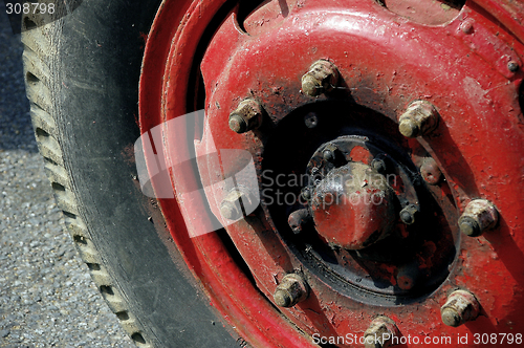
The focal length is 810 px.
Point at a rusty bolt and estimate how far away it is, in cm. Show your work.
Position in the image: (418, 120)
Edge pixels: (400, 132), (435, 108)
Size in the image = √((435 − 400)² + (132 − 108)²) = 42 px
Real size ≈ 4.2 cm
Depth = focal length × real size / size in the image = 810 × 4.2 / 42 = 81.0 cm
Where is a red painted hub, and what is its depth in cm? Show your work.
Position in the image: (353, 207)
Edge pixels: (343, 246), (364, 165)
Size in the image = √((364 − 343)² + (246 − 165)²) = 84 px
Real size ≈ 9.2 cm
Depth = focal length × real size / size in the image = 810 × 9.2 / 84 = 88.7 cm
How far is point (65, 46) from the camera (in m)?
1.071
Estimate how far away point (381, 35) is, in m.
0.814
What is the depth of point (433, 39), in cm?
79.7
